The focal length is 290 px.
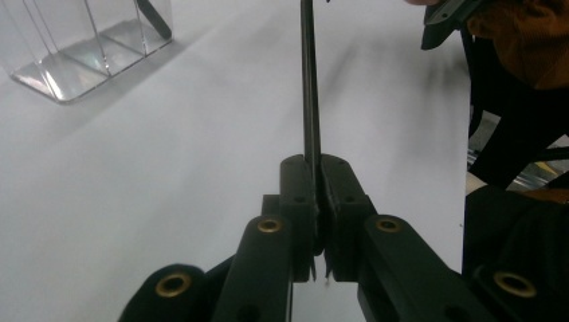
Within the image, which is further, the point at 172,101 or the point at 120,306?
the point at 172,101

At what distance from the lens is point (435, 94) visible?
1.070 ft

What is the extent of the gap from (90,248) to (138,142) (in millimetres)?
79

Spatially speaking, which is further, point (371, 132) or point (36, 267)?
point (371, 132)

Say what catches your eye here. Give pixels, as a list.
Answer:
- handle [309,101]

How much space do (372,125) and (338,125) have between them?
3.4 cm

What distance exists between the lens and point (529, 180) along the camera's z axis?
50.24 inches

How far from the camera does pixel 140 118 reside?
224 mm

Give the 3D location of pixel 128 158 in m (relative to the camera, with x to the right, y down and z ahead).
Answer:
(-0.108, -0.002, 0.200)

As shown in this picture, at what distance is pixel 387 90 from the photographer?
0.31 metres

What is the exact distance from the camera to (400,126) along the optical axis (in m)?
0.28

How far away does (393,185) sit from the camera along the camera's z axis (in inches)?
9.09

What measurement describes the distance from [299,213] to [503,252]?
0.902ft

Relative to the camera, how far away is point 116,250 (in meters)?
0.16

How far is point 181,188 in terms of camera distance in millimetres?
194

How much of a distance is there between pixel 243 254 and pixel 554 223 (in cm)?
34.0

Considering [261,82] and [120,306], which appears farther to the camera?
[261,82]

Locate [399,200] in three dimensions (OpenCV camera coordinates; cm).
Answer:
(8.8, 3.0, 22.3)
